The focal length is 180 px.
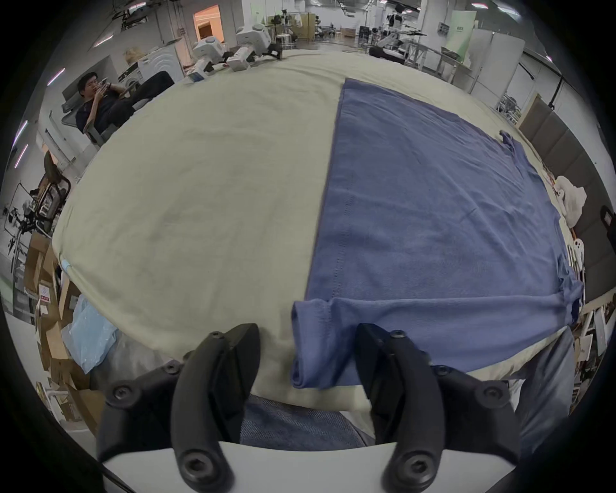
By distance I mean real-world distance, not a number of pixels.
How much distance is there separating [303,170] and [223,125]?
0.156 meters

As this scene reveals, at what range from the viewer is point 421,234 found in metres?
0.157

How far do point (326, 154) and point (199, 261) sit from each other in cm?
15.1

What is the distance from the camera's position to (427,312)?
14.1 cm

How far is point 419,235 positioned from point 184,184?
246 millimetres

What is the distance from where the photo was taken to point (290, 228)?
0.138 meters

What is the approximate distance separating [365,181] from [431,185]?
3.23 inches

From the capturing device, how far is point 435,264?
15.9 centimetres

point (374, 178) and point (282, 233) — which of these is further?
point (374, 178)

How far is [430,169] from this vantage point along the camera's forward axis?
0.550ft

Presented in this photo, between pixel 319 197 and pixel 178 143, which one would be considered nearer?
pixel 319 197

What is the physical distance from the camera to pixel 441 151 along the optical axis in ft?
0.595

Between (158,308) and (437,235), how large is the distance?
275 mm

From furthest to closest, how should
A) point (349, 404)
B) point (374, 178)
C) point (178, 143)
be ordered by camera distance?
point (178, 143) → point (374, 178) → point (349, 404)

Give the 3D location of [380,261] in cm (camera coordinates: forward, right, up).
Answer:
(15.2, 6.3, -1.3)

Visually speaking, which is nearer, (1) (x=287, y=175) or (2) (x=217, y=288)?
(2) (x=217, y=288)

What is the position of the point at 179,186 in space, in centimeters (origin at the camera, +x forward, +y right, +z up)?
(15.5, -13.6, 6.4)

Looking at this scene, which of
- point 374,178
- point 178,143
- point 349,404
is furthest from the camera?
point 178,143

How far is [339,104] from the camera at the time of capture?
0.213 meters

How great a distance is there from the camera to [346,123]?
0.189 metres

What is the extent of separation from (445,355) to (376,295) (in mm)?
104

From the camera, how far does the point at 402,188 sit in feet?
0.515

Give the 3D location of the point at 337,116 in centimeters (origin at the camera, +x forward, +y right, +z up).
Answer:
(19.5, 3.8, 16.9)
